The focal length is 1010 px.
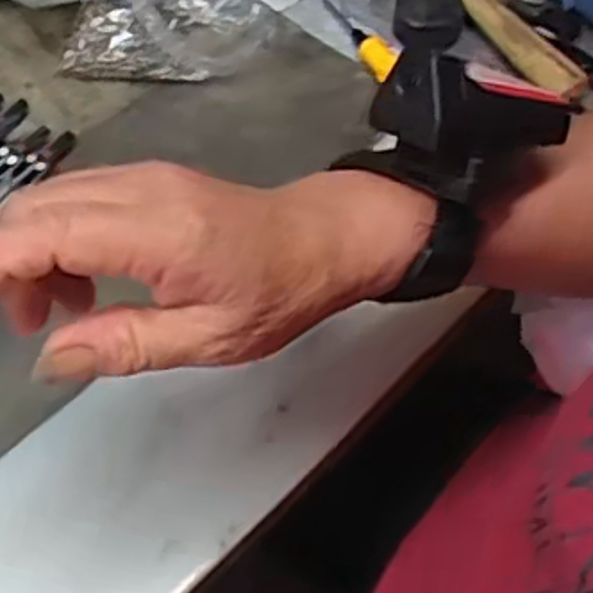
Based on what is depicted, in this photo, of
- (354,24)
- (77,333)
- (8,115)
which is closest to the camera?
(77,333)

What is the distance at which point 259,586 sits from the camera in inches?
23.19

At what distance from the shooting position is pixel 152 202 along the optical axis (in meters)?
0.290

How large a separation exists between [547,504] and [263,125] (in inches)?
10.66

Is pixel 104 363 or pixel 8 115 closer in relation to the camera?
pixel 104 363

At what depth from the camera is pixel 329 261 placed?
12.44 inches

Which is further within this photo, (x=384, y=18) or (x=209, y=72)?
(x=384, y=18)

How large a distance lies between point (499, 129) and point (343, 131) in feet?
0.671

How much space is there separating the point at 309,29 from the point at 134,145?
12.8cm

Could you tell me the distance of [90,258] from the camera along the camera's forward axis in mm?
281

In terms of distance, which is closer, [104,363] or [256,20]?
[104,363]

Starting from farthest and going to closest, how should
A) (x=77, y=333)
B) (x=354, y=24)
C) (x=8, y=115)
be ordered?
1. (x=354, y=24)
2. (x=8, y=115)
3. (x=77, y=333)

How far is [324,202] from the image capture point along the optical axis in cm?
33.4

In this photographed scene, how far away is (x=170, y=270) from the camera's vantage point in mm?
288

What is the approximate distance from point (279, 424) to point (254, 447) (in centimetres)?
1.4

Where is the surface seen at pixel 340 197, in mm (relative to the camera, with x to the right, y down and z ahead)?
(15, -34, 339)

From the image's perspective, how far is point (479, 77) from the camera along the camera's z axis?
1.074 feet

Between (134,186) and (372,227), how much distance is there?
0.264 feet

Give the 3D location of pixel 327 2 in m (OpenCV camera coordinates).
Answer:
(0.018, -0.170, 0.576)

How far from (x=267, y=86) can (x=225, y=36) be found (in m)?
0.053

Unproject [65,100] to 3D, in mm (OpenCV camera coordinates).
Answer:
(-124, -105, 532)

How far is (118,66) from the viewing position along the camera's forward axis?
538 mm

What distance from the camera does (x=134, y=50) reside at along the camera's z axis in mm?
536
